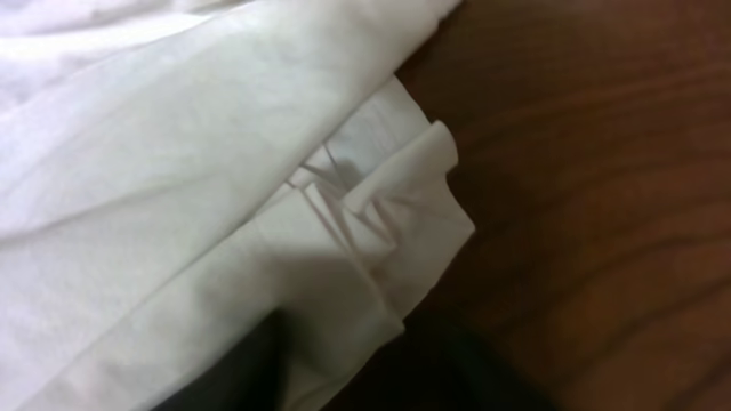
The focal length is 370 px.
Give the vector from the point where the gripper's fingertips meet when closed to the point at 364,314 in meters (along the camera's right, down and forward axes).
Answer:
(0.001, -0.006, 0.001)

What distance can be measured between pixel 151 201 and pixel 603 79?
14.8cm

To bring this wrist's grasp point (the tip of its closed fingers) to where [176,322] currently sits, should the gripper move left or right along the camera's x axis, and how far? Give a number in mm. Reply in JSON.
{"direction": "left", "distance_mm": 47}

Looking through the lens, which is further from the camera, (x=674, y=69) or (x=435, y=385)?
(x=674, y=69)

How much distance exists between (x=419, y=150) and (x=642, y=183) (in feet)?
0.226

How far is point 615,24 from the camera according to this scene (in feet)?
0.425

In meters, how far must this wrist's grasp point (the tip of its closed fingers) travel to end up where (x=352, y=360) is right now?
0.006

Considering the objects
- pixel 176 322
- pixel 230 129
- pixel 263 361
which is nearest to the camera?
pixel 263 361

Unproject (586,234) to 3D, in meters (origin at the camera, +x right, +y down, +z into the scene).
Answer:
(0.065, 0.009, 0.107)

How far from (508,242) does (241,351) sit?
7.7cm

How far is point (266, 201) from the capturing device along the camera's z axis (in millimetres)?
107

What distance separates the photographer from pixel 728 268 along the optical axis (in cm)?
10.3

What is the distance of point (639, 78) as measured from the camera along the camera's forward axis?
123 mm

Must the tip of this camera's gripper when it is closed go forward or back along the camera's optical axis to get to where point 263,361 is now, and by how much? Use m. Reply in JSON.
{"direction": "back", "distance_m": 0.023}

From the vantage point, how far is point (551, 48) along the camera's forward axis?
0.127 metres

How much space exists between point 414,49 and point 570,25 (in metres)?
0.057

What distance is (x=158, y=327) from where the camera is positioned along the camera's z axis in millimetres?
93

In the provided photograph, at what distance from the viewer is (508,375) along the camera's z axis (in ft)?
0.209

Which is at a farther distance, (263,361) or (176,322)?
(176,322)

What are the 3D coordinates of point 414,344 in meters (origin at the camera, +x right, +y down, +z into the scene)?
(0.014, 0.038, 0.099)

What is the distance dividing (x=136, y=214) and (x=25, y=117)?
61 millimetres

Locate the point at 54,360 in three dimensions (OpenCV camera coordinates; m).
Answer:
(-0.076, 0.039, 0.091)

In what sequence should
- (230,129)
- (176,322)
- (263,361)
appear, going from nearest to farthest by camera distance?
1. (263,361)
2. (176,322)
3. (230,129)

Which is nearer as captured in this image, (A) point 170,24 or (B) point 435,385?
(B) point 435,385

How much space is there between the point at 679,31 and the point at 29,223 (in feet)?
0.712

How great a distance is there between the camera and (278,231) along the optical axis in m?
0.099

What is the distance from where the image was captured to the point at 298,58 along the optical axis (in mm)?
121
